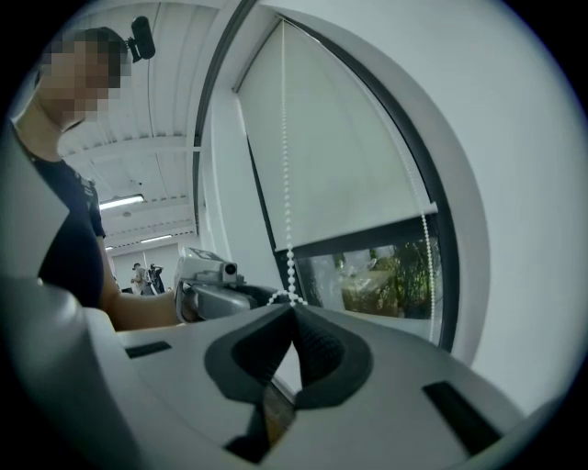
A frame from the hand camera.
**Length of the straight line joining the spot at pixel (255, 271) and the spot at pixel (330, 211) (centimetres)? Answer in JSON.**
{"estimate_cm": 49.5}

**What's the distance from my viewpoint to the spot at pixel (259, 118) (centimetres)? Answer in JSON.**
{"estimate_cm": 67.7}

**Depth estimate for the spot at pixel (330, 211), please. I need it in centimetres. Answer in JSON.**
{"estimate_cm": 48.3}

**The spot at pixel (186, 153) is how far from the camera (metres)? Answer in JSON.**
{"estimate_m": 1.485}

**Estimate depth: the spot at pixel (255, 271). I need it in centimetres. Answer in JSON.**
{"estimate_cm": 71.8}

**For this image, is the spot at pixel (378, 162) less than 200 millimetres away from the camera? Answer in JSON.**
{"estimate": false}

